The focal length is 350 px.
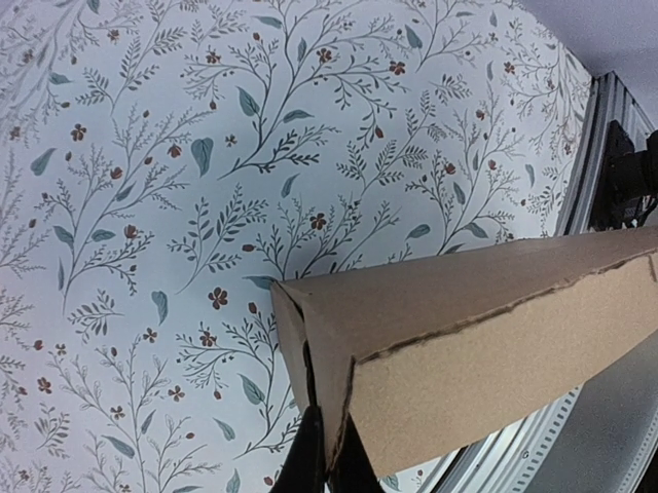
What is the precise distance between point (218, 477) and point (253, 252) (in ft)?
0.700

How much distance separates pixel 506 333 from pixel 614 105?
0.568 m

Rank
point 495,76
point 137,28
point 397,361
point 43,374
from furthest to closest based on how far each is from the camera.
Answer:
point 495,76, point 137,28, point 43,374, point 397,361

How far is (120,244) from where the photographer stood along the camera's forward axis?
26.0cm

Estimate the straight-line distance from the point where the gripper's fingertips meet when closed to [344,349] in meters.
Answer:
0.023

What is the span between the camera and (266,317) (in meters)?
0.282

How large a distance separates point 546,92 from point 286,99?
34.0cm

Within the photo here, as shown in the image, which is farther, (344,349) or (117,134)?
(117,134)

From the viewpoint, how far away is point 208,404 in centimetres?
26.7

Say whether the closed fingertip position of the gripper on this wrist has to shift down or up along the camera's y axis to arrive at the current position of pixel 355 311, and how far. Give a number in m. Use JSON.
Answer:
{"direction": "up", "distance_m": 0.024}

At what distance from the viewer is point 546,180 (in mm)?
357

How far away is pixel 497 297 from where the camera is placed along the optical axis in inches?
4.96

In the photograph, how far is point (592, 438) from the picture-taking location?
0.362 m

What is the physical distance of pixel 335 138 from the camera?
304mm

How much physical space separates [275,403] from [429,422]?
0.665 feet

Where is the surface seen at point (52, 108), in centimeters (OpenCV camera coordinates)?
(-26.1, -12.7, 24.8)

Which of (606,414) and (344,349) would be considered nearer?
(344,349)

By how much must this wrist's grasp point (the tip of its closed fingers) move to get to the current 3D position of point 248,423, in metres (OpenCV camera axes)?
(-0.068, 0.107, 0.180)

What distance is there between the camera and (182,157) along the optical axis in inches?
10.82

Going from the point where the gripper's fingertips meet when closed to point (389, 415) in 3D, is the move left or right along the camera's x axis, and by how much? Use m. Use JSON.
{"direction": "right", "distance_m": 0.020}

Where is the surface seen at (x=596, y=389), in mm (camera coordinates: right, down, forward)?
(385, 211, 364)

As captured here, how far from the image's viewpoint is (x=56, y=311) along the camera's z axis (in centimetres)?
24.2

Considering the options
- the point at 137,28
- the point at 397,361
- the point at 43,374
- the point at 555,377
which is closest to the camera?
the point at 397,361

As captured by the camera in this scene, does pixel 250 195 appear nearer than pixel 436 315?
No

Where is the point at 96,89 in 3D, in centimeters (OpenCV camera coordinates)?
(-21.5, -14.2, 25.9)

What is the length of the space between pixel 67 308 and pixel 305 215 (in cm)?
22.9

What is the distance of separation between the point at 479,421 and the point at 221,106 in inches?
11.61
